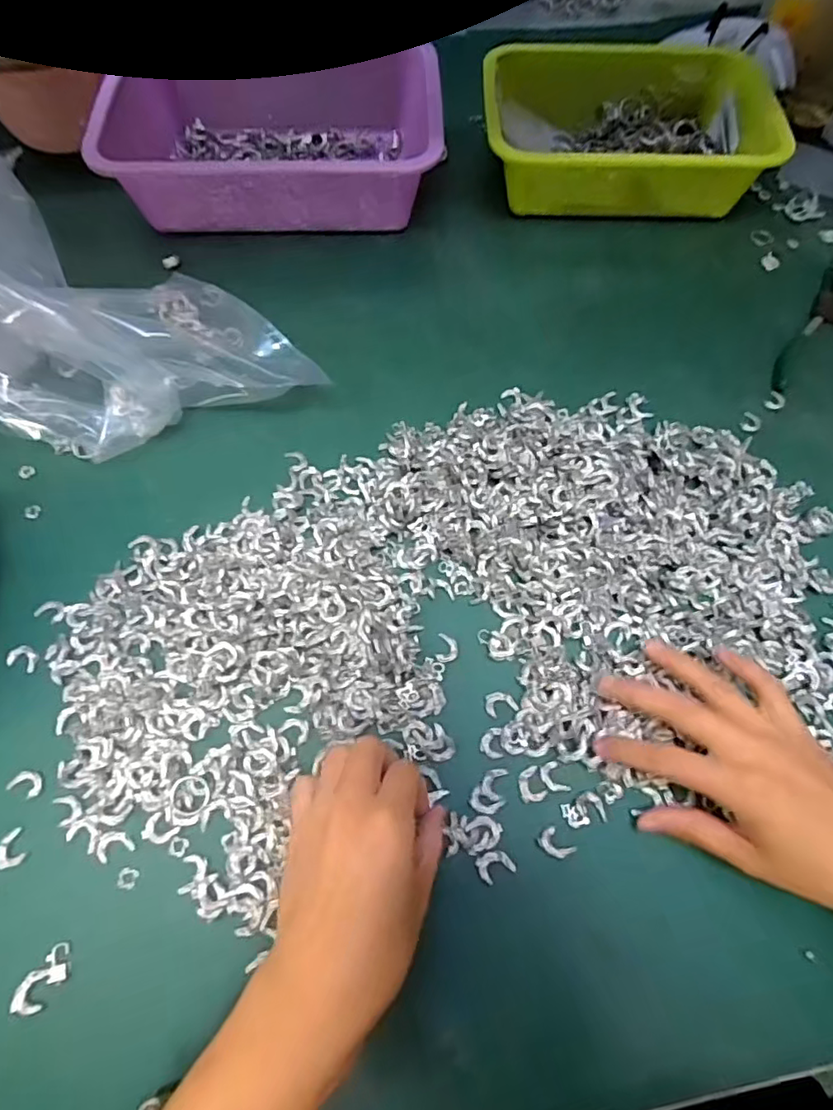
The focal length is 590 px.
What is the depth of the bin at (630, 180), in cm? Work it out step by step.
Edges: (486, 131), (794, 135)
True span ≈ 30.2 cm
Apparent span = sqrt((794 - 486)^2 + (135 - 131)^2) = 308 px
Distance from the camera = focal length * true span / apparent span = 590 * 30.2 / 308 = 57.9 cm
